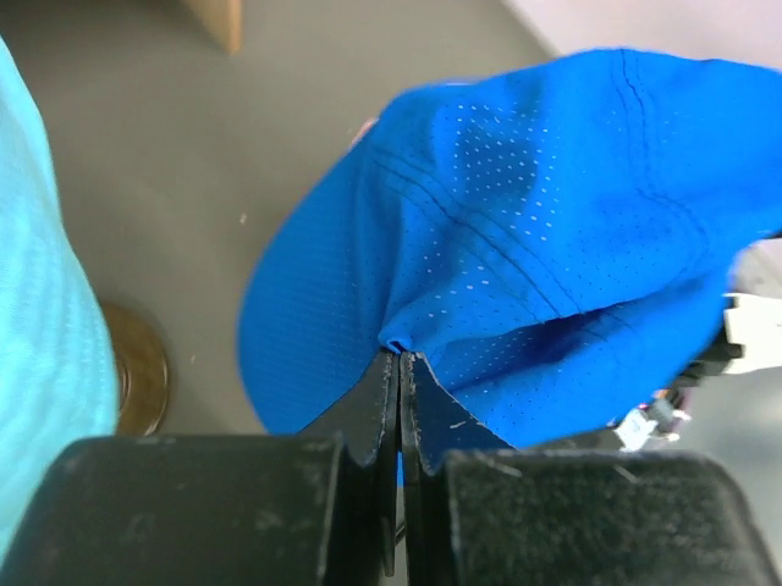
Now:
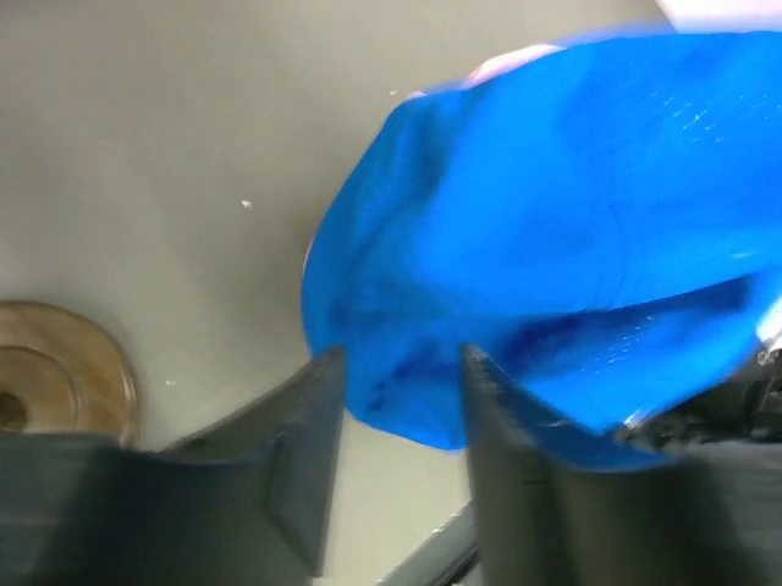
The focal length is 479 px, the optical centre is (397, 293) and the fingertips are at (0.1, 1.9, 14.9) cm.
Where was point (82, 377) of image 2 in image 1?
[130, 355]
